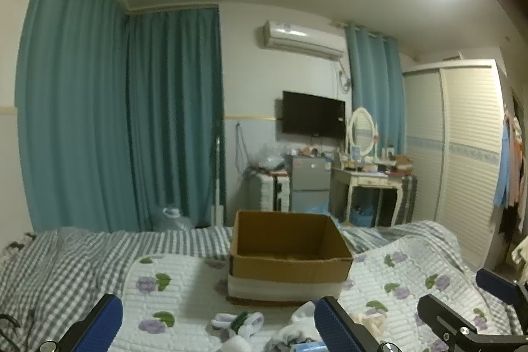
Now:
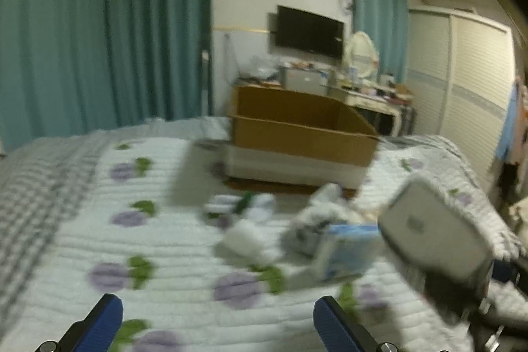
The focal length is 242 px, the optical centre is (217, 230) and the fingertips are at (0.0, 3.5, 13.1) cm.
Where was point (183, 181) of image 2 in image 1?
[194, 297]
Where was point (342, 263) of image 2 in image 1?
out of view
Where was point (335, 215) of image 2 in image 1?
[301, 335]
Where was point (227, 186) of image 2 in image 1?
[229, 302]
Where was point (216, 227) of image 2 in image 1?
[217, 338]
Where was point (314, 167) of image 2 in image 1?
[296, 289]
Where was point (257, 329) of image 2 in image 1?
out of view
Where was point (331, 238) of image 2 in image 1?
out of view
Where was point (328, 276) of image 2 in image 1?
out of view
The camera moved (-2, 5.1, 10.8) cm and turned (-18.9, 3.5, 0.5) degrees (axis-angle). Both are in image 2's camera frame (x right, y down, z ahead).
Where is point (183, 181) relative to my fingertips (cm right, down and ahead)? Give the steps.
Match in image 1: (194, 297)
Lens distortion: too large to triangulate
Estimated depth ≈ 36.0 cm
Right of the camera ≈ -5.1 cm
Down from the camera ≈ -7.5 cm
From the fingertips = (right, down, depth) - fingertips = (-5.1, -7.5, 36.0) - (0.0, 3.5, 13.1) = (-5.1, -11.0, 22.9) cm
Between the fingers? no
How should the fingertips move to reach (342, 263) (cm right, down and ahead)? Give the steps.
Match in image 1: out of view, so can't triangulate
Estimated depth ≈ 18.5 cm
Right of the camera ≈ 10.7 cm
Down from the camera ≈ 2.8 cm
From the fingertips = (right, down, depth) - fingertips = (10.7, 2.8, 18.5) - (0.0, 3.5, 13.1) = (10.7, -0.7, 5.4) cm
Between the fingers? no
